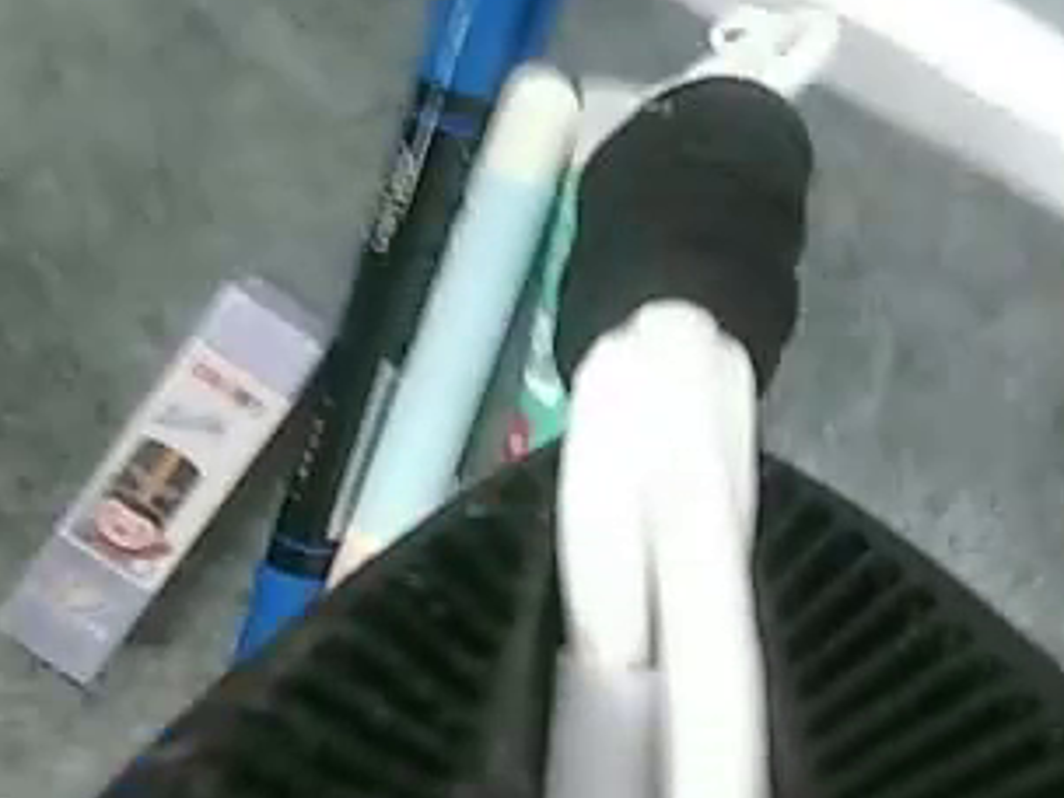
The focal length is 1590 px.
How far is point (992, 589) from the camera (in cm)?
24.4
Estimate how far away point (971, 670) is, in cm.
10.3
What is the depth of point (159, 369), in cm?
22.7
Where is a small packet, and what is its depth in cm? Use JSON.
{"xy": [225, 393], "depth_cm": 21.4}
